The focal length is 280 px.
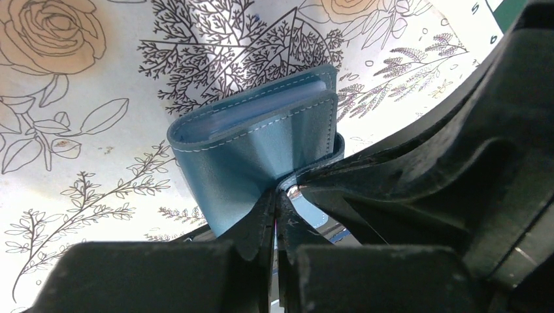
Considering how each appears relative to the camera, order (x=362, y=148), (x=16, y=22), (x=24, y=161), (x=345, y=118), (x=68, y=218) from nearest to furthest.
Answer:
(x=16, y=22) < (x=24, y=161) < (x=68, y=218) < (x=345, y=118) < (x=362, y=148)

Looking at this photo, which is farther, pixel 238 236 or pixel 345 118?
pixel 345 118

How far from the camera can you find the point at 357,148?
0.591ft

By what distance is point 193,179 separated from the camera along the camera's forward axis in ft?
0.39

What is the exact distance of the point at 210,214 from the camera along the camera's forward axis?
0.14 m

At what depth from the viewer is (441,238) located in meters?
0.09

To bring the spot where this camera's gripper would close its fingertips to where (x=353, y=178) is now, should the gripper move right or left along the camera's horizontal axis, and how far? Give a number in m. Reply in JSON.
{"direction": "right", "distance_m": 0.029}

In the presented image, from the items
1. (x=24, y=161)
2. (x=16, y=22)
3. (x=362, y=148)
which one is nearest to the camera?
(x=16, y=22)

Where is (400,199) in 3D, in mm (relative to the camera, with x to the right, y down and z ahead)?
(30, 10, 68)

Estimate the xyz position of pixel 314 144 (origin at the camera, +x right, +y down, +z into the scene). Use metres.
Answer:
(0.017, -0.007, 0.135)

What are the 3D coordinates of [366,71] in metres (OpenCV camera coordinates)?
(0.045, -0.045, 0.142)

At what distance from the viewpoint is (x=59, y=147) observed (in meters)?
0.10

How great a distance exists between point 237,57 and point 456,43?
0.13m

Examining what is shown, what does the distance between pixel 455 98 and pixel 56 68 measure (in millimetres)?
119

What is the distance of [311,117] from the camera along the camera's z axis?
122 mm

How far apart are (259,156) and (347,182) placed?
0.130ft

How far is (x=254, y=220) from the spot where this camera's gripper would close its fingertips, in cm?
5.1

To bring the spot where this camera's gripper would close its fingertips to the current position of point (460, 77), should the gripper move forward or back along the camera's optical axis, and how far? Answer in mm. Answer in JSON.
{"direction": "forward", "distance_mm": 31}

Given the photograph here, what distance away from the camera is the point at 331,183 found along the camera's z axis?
0.380 ft

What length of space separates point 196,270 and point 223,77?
93mm

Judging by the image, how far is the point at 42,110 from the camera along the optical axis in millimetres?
91

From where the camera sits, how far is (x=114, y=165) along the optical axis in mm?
115

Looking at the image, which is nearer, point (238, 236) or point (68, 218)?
point (238, 236)

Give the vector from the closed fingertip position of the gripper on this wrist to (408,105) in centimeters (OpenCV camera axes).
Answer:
(8.4, -5.3, 2.6)

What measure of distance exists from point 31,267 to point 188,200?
76 mm

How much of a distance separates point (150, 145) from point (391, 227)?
0.10 m
